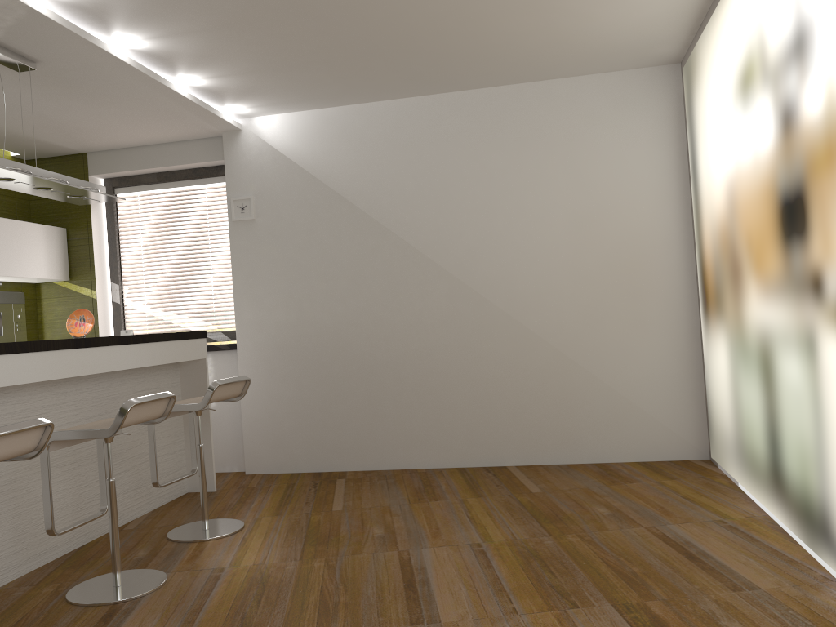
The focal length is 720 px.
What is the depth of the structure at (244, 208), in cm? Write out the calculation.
Opposite edges: (242, 197), (242, 220)
True size ~ 17.5 cm
Size in the image = 220 - 197 = 23 px
Distance from the camera = focal length * true size / size in the image = 720 * 17.5 / 23 = 547.8 cm
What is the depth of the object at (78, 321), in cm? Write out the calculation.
Opposite edges: (80, 308), (80, 337)
True size ~ 18.0 cm
Size in the image = 337 - 308 = 29 px
Distance from the camera = focal length * true size / size in the image = 720 * 18.0 / 29 = 446.9 cm
